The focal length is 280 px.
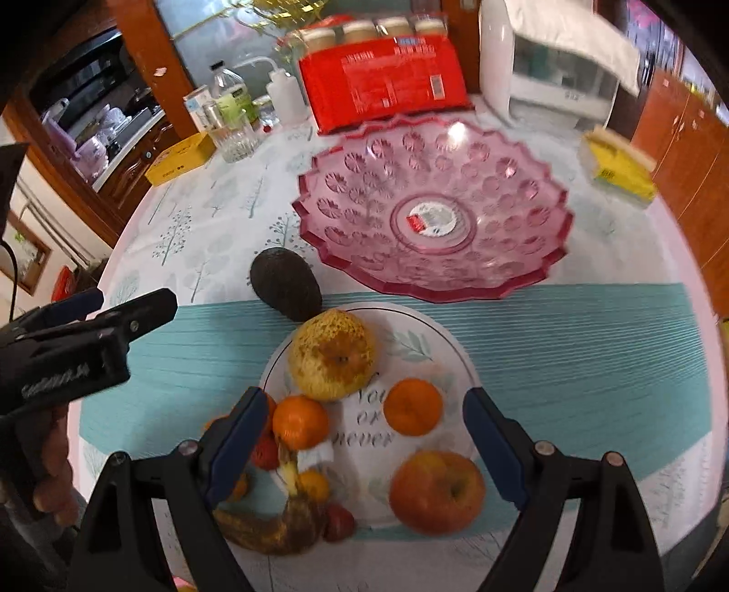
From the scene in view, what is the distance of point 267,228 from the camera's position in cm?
33.5

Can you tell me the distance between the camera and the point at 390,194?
0.317 metres

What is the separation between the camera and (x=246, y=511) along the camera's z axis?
0.645ft

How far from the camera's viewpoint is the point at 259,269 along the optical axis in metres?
0.247

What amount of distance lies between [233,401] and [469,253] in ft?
0.923

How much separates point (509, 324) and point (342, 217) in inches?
7.73

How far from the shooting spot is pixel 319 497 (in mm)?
175

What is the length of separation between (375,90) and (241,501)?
0.582 meters

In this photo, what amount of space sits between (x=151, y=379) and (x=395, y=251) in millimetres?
334

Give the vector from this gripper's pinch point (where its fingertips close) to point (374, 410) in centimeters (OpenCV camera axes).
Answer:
(0.7, 4.6, 9.7)

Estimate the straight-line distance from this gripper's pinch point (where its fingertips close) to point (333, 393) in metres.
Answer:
0.077

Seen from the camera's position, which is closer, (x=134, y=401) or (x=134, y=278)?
(x=134, y=401)

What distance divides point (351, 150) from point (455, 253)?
176 millimetres

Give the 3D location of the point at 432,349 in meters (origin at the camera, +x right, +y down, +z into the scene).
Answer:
(0.059, 0.032, 0.241)

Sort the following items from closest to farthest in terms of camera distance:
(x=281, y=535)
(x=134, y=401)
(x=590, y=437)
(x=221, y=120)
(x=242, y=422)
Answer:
(x=242, y=422)
(x=281, y=535)
(x=590, y=437)
(x=134, y=401)
(x=221, y=120)

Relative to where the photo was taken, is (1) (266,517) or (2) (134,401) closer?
(1) (266,517)

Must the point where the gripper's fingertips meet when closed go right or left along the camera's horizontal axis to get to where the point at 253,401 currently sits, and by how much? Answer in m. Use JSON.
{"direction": "left", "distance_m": 0.046}

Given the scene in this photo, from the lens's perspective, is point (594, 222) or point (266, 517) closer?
point (266, 517)

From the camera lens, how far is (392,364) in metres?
0.240

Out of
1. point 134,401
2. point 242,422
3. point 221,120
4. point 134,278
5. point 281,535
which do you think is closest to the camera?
point 242,422

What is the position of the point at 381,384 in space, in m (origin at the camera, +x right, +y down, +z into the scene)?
(0.014, 0.061, 0.235)

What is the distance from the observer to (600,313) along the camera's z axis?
223mm

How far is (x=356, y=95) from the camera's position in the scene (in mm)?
353

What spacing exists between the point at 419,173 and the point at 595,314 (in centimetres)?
27.0

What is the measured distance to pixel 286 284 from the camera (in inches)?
9.48

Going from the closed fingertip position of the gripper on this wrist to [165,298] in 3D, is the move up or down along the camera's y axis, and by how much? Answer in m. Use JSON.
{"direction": "up", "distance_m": 0.045}

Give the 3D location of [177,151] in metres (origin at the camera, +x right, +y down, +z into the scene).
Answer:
(-0.435, -0.375, 0.452)
